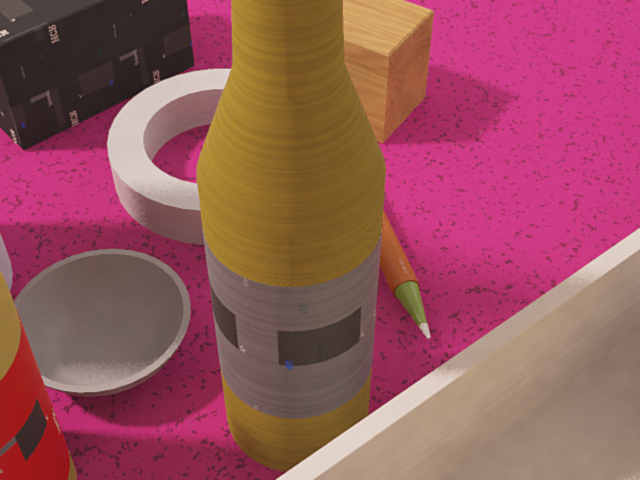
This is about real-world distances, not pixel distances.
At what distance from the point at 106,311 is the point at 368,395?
132 millimetres

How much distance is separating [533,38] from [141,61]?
9.51 inches

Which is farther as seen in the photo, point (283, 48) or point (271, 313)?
point (271, 313)

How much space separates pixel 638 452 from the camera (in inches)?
14.88

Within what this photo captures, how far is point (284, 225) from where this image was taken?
272 mm

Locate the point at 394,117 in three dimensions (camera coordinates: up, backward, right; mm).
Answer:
(67, -510, 41)

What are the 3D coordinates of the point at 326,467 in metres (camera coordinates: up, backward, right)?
(-0.071, -0.292, 0.002)

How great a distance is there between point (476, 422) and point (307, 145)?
14.8cm

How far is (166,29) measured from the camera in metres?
0.528

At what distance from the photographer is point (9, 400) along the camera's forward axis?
296 millimetres

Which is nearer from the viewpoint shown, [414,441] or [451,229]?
[414,441]

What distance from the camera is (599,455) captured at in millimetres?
377

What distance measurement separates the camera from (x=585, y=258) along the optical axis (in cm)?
45.5

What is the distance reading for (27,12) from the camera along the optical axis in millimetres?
479

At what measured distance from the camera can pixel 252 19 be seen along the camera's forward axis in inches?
9.48

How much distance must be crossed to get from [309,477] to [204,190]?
0.311 feet

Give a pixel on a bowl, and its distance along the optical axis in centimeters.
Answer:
(103, 320), 42.2 centimeters

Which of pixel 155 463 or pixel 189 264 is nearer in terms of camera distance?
pixel 155 463
